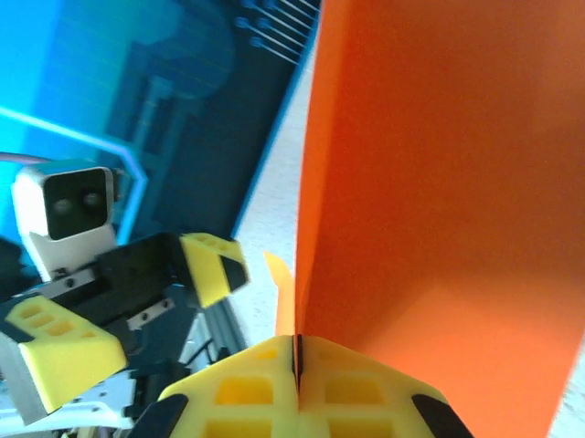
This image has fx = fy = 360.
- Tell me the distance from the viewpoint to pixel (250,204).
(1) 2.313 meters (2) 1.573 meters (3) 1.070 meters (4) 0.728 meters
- (4)
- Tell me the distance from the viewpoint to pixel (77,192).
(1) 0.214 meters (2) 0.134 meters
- (1)
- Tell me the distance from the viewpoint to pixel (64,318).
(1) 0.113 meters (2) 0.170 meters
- (2)
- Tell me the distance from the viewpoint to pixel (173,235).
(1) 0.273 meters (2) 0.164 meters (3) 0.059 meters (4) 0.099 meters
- (1)
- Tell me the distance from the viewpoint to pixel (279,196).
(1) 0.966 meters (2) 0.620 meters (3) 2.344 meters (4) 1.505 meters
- (2)
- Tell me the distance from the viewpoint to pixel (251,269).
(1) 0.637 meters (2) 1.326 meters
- (1)
